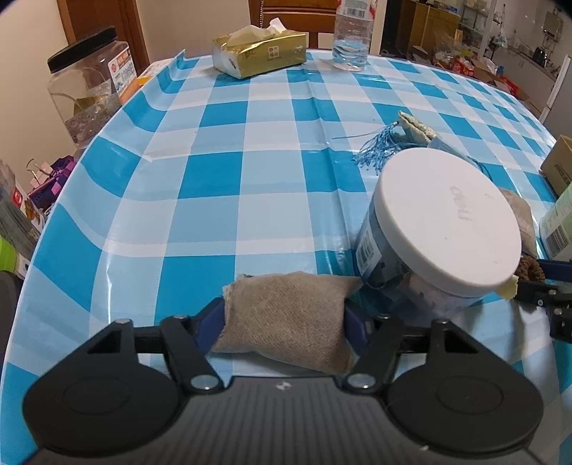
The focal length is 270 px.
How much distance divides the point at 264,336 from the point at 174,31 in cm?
216.6

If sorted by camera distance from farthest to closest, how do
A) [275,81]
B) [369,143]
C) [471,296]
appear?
[275,81] > [369,143] > [471,296]

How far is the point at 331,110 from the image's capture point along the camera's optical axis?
0.298 metres

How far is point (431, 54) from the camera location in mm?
2580

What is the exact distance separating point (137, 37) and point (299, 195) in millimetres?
2068

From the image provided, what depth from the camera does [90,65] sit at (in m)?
0.183

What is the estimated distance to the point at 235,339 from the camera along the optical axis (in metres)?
0.134

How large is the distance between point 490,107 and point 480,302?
0.465 meters

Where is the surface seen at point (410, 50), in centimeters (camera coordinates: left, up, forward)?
(-174.3, 261.1, 266.7)

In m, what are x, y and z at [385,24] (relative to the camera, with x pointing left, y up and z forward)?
(-1.438, 3.059, 2.633)

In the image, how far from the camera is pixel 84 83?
19.6cm

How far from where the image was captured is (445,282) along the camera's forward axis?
105mm

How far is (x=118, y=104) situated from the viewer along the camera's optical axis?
9.33 inches

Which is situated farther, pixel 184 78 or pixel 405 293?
pixel 184 78

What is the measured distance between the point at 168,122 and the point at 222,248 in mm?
206

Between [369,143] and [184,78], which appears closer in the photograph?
[369,143]

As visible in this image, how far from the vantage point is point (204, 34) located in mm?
1454

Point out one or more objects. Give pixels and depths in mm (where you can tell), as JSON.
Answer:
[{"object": "grey-brown fabric pouch", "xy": [286, 318], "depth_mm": 132}, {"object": "black-lidded plastic jar", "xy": [89, 86], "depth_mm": 203}, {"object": "checked tablecloth", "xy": [215, 179], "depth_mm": 229}, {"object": "white-lidded clear jar", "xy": [443, 222]}]
